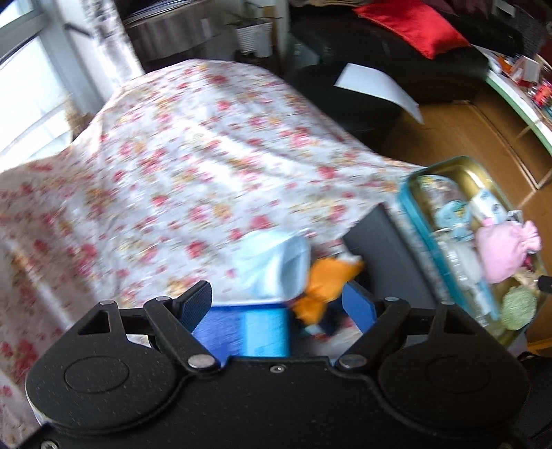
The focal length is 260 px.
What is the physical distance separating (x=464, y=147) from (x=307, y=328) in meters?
1.086

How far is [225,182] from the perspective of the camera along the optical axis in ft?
1.131

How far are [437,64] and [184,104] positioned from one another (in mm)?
955

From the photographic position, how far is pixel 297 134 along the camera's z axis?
37.9cm

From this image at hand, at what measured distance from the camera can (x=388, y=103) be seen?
569mm

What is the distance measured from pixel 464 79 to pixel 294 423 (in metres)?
1.359

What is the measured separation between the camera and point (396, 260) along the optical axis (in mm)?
233

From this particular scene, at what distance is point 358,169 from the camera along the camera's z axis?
0.344m

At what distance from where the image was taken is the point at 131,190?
36.2cm

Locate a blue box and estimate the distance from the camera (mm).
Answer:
[248,328], 206 mm

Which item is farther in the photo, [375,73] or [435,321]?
[375,73]

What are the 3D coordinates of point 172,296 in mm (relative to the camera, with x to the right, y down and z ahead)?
(-124, 84, 280)

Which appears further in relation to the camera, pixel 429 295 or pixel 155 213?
pixel 155 213

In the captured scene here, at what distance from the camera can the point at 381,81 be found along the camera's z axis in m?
0.623

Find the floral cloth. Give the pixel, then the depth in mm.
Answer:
(193, 166), 364 mm

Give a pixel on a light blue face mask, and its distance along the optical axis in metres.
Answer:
(273,263), 0.247 metres

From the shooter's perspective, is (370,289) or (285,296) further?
(370,289)

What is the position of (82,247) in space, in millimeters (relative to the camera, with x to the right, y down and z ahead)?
(-272, 31, 284)

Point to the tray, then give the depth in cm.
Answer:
(445, 166), 34.8 cm

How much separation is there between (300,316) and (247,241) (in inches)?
3.96

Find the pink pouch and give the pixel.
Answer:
[500,249]

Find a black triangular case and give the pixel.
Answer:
(390, 256)

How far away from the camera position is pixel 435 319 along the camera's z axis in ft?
0.244
